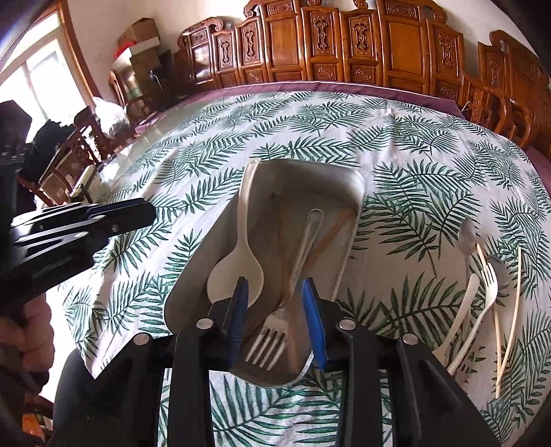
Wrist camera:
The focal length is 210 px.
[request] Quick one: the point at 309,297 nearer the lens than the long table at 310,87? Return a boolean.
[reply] True
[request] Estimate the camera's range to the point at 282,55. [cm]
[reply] 96.3
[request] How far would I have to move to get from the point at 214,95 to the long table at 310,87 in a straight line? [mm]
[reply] 683
